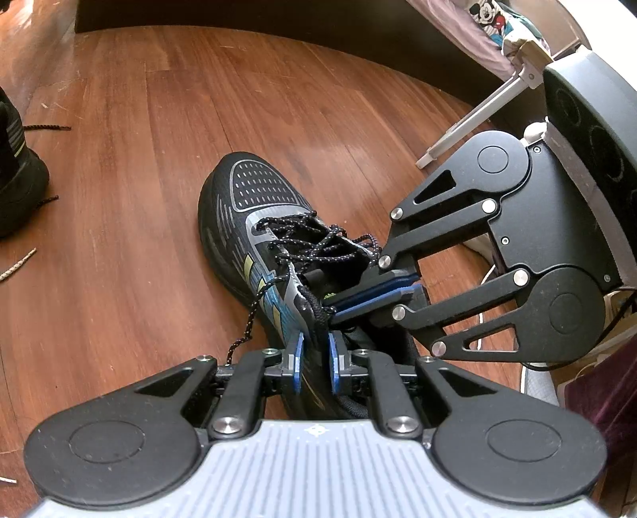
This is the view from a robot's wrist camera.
Question: Tell me the distance from the viewpoint to pixel [475, 218]. (Unit: inches) Return JSON.
Answer: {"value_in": 5.1}

Question: distance camera pixel [165, 224]
(Unit: inches) Return JSON.
Answer: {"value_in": 9.6}

Question: Camera-to-pixel [518, 126] range (inches)? Return JSON.
Answer: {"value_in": 44.5}

Question: What's the z-distance of pixel [100, 215] from the camera (inches)? Return JSON.
Answer: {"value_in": 8.5}

Question: Okay, pixel [346, 507] versus pixel [184, 344]: which one's closer to the camera? Return JSON.
Answer: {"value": "pixel [346, 507]"}

Question: does pixel [392, 155] sit further than 15 in away from the lens
Return JSON.
Answer: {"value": true}

